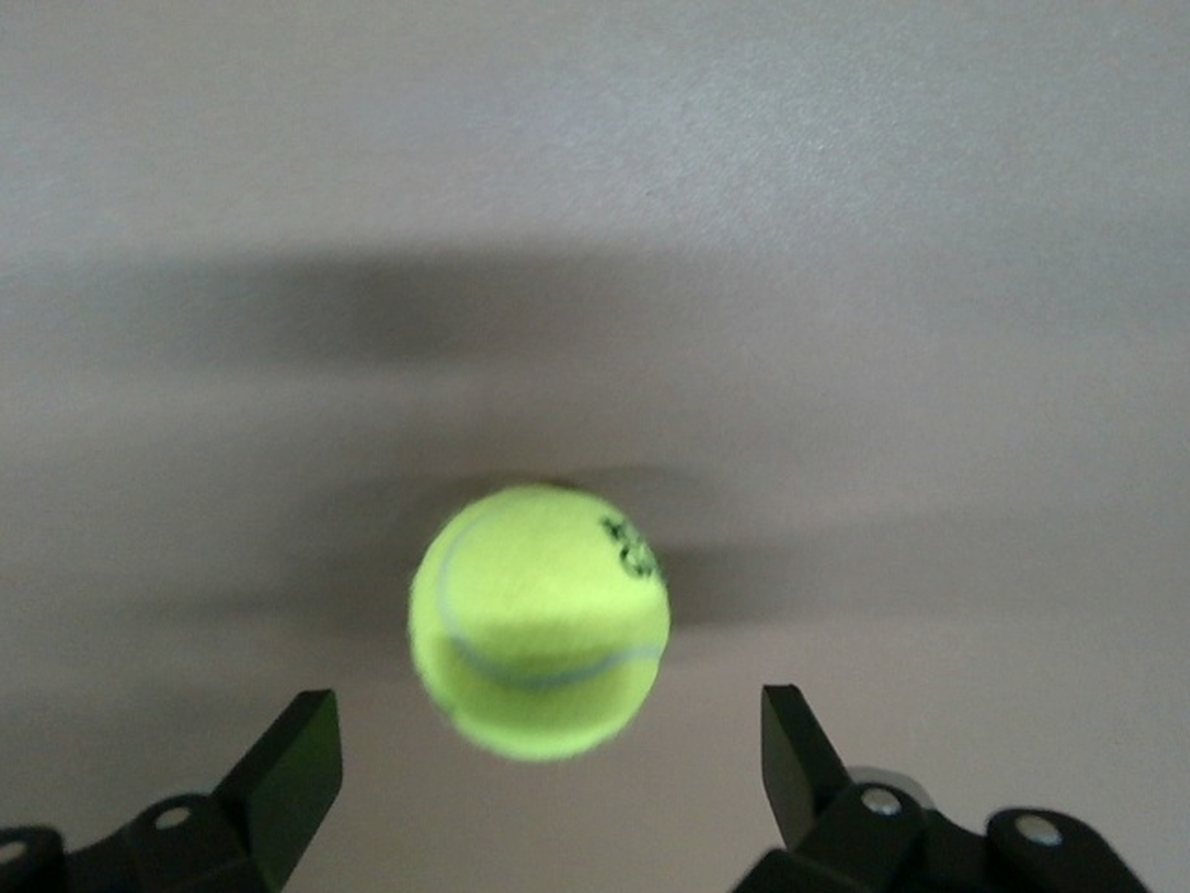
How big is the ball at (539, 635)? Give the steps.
Physical size ≈ 7.1 cm
Edges: (539, 484), (539, 759)
Apparent size = 759 − 484 = 275 px
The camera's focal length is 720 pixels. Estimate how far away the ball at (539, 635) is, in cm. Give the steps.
Distance = focal length × physical size ÷ apparent size = 720 × 7.1 ÷ 275 = 18.6 cm
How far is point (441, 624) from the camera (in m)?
0.177
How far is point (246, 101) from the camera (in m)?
0.184
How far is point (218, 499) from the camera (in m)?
0.214
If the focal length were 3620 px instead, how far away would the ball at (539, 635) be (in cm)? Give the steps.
Distance = focal length × physical size ÷ apparent size = 3620 × 7.1 ÷ 275 = 93.5 cm
